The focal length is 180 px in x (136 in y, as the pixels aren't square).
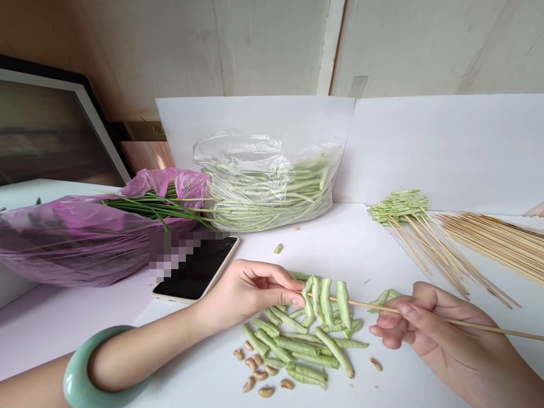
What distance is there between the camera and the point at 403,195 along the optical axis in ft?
1.315

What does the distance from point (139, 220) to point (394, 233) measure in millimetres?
488

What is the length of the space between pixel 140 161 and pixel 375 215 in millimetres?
765

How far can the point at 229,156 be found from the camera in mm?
385

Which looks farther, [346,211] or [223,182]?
[346,211]

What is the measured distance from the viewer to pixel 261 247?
356 mm

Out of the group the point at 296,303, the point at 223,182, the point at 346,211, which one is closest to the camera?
the point at 296,303

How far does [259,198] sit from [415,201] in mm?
333

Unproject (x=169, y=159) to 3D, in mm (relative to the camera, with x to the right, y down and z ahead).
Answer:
(-340, -198, 572)

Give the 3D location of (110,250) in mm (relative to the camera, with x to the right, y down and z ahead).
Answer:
(-213, 82, 229)

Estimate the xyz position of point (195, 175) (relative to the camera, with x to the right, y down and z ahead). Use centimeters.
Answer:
(-15.1, -7.5, 34.2)

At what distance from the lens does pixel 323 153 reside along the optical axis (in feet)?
1.223

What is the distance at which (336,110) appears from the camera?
16.53 inches

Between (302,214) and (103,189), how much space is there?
0.420 metres

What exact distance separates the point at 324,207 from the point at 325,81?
38.8 cm

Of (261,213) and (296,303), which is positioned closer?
(296,303)

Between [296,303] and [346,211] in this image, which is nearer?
[296,303]

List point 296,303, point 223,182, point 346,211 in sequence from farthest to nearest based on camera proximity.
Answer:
point 346,211 > point 223,182 > point 296,303

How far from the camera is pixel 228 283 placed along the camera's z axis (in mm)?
181

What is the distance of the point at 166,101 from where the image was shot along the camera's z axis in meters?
0.445

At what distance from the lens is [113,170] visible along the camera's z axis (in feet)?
1.839

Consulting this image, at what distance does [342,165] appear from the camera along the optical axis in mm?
491

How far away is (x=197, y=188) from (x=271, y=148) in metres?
0.181
